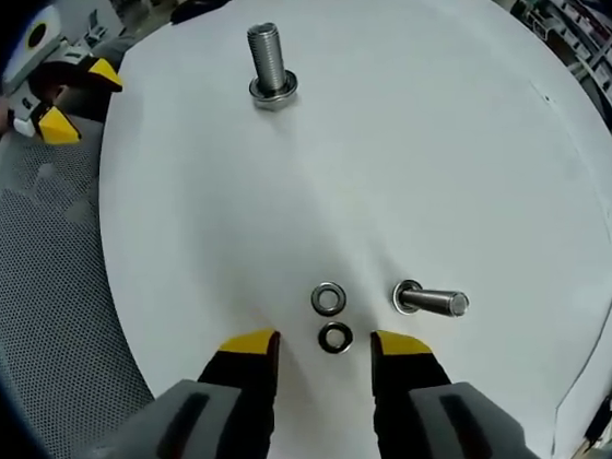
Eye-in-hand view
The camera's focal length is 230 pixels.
Query: Give me the depth of the spot at pixel 207,238. Roughly is fine.
Result: 14 cm
Query: Which one is closer to the lens, the spot at pixel 306,309 or the spot at pixel 177,125, in this image?
Result: The spot at pixel 306,309
Query: Quick one: the spot at pixel 304,327 or the spot at pixel 197,396, which is farther out from the camera?
Result: The spot at pixel 304,327
Query: From where this photo was taken, how far away is the spot at pixel 281,71? Roughly is fine.
Result: 13 cm
Query: Find the real distance, not the image one, between the spot at pixel 281,71 and the spot at pixel 207,238. Roughly is fine.
Result: 13 cm
Query: What's the distance to the spot at pixel 445,338 from the camera position? Roughly is fine.
Result: 12 cm
Query: I want to know how far the spot at pixel 197,396 is from the spot at pixel 304,327. Roughly is fine.
Result: 8 cm
